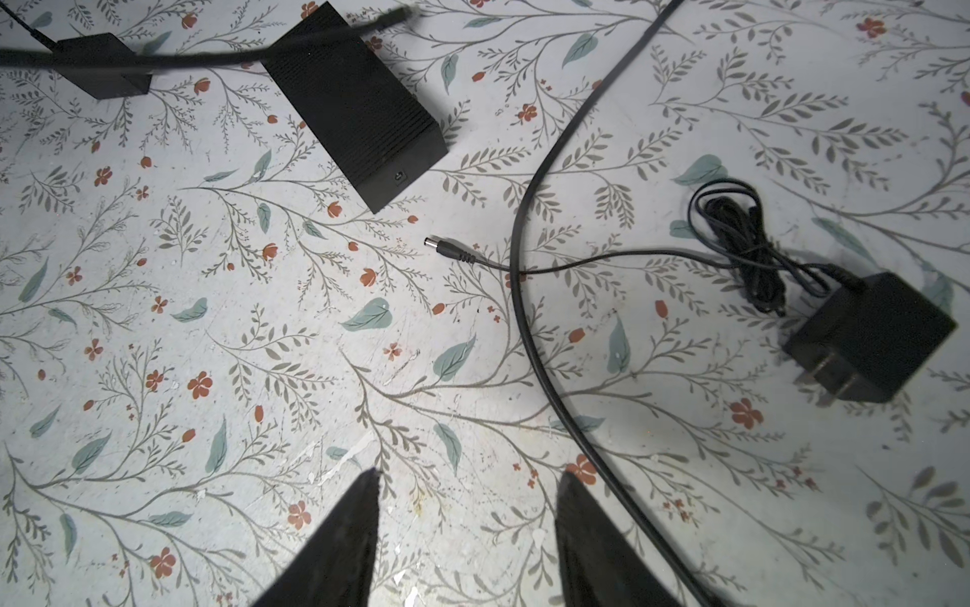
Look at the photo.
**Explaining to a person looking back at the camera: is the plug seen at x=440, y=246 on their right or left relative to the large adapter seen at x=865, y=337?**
Right.

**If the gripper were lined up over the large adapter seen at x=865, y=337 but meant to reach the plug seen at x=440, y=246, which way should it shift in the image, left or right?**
Left.

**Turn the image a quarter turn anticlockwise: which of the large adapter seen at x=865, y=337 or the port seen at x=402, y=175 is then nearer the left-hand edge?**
The port.

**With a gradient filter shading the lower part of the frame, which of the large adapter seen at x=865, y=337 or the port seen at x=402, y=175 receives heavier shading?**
The large adapter.

